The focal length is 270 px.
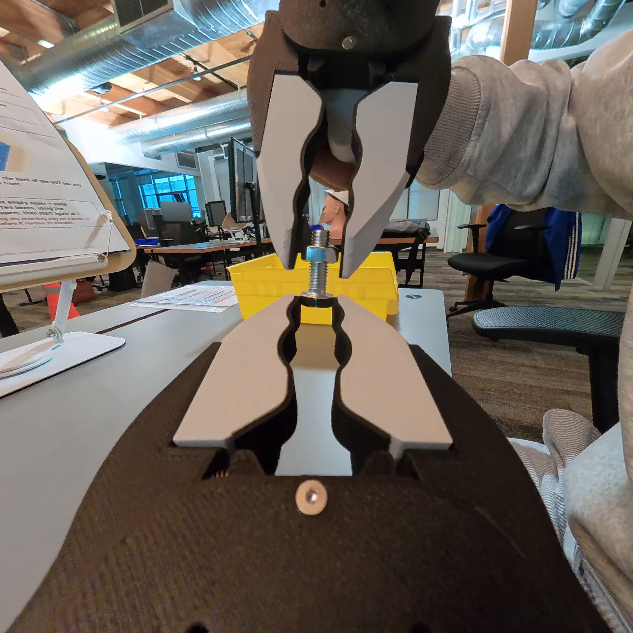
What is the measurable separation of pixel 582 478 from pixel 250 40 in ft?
18.541

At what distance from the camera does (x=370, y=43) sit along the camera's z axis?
12.1cm

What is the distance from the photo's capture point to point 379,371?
3.24 inches

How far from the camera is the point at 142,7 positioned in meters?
2.260

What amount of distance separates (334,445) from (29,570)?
19.1 cm

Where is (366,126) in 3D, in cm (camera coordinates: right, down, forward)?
(2.3, -8.9, 12.4)

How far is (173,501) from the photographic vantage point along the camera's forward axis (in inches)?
1.94

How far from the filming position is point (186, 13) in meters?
2.251

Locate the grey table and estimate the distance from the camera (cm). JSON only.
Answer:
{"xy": [103, 394], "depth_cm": 30.7}

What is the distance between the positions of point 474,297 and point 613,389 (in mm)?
2519

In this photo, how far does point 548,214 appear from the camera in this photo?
184.5 cm

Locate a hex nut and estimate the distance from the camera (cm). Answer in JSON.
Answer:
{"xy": [318, 255], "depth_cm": 12.6}

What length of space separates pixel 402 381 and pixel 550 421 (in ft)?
1.155

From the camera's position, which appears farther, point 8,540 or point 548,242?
point 548,242

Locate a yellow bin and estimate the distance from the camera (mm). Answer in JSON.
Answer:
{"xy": [274, 277], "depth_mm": 447}

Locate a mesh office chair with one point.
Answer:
(548, 318)

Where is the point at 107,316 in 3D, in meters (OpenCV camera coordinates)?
(-0.460, 0.001, 0.586)

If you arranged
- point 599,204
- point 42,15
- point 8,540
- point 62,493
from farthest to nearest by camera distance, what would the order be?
1. point 42,15
2. point 599,204
3. point 62,493
4. point 8,540

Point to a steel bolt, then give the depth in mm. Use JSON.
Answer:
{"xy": [316, 279], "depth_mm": 130}

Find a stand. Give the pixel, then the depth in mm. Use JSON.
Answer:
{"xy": [61, 309], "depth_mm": 416}

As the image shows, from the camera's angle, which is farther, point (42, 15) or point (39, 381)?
point (42, 15)

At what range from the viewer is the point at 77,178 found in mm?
398

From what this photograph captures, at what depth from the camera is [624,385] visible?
16.5 centimetres
